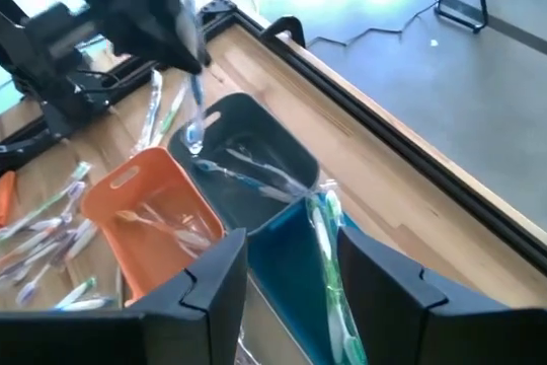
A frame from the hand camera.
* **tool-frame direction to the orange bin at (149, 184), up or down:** Down
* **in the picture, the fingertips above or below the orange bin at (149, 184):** Below
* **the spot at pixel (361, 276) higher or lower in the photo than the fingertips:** Lower
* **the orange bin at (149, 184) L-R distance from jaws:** Left: 194 mm
